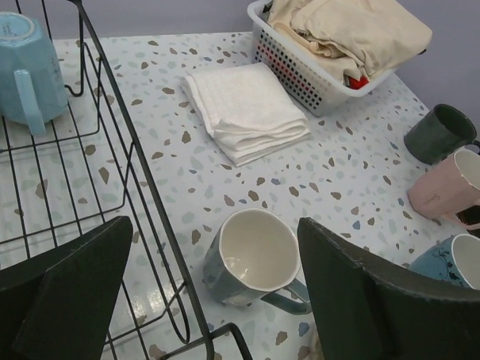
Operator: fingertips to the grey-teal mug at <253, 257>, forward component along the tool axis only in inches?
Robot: 3 in forward.
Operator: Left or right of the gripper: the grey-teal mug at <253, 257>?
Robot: Right, as far as I can tell.
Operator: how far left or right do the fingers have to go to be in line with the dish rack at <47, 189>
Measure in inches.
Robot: It's 9 in left.
